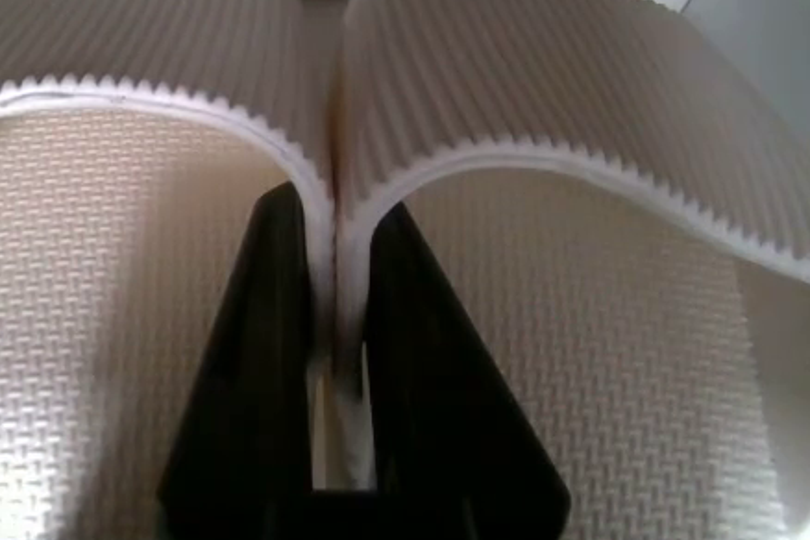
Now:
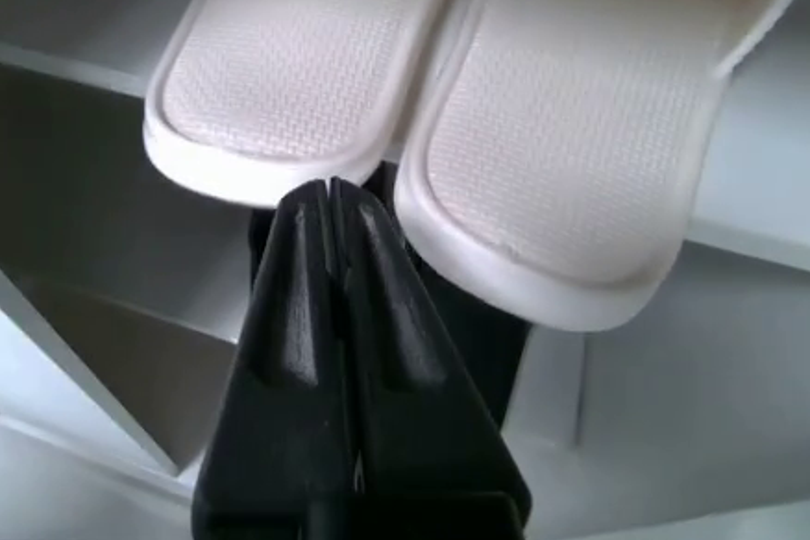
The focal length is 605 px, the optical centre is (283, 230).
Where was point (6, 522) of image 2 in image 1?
out of view
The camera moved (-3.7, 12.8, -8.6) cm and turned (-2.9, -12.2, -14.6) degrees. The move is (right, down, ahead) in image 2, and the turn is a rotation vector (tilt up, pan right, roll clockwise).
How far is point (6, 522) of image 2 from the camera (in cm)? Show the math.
In image 1: out of view, so can't triangulate
Depth by eye ≈ 72.8 cm
